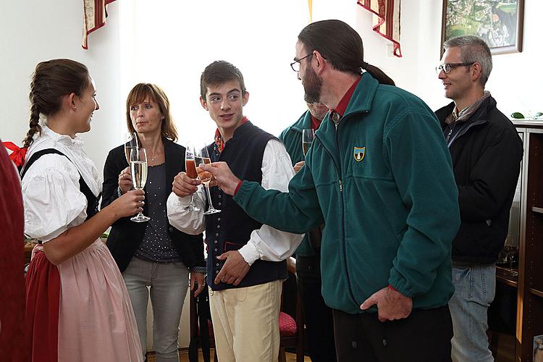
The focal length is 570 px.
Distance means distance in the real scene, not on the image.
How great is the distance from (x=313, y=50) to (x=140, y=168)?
28.2 inches

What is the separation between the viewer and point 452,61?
8.19 ft

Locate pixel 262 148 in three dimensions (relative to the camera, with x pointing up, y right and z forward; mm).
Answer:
(119, -33, 2100)

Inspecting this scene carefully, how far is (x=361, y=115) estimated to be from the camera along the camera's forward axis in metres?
1.57

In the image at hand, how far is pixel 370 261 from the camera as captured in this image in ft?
5.00

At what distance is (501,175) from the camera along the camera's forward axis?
7.35ft

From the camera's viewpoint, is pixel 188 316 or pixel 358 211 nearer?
pixel 358 211

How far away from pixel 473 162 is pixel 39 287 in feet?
5.56

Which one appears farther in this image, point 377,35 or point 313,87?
point 377,35

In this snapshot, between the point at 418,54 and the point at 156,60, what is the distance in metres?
1.87

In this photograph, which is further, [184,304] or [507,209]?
[184,304]

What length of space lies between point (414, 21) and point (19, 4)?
103 inches

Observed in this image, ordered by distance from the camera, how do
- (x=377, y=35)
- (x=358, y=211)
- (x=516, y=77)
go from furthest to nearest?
(x=377, y=35) > (x=516, y=77) > (x=358, y=211)

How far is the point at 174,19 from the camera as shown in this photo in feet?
12.9

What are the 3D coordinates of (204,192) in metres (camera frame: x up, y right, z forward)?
(-0.04, -0.26, 2.19)

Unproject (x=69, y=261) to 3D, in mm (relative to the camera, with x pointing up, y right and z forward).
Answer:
(-266, -665, 1878)

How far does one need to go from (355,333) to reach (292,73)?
2.89m

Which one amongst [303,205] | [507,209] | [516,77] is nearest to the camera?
[303,205]

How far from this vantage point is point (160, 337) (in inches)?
106

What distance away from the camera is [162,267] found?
265 cm

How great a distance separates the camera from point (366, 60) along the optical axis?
13.4ft

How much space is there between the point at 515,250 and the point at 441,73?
1079 mm

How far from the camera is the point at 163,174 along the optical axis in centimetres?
269
